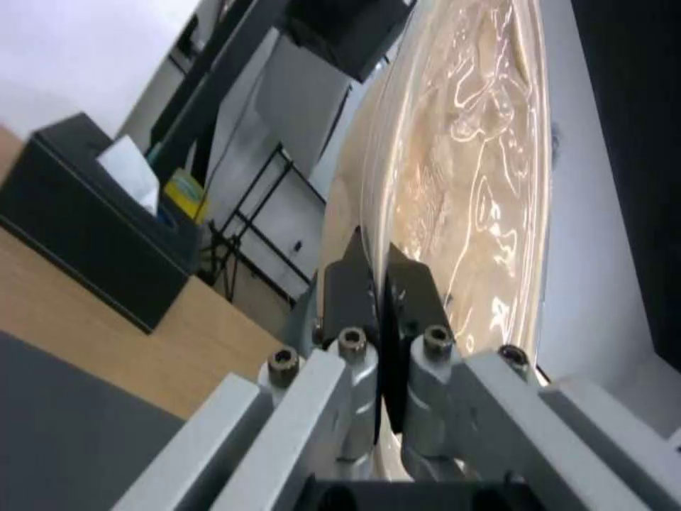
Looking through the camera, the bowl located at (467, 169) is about 17.8 centimetres away.
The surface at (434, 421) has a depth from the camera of 9.5 centimetres.
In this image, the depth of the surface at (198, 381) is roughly 49.6 centimetres.
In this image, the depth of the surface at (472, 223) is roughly 18.1 centimetres.
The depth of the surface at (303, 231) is 299.6 centimetres.
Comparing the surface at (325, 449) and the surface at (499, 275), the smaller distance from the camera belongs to the surface at (325, 449).
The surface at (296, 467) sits 6.5 centimetres from the camera.
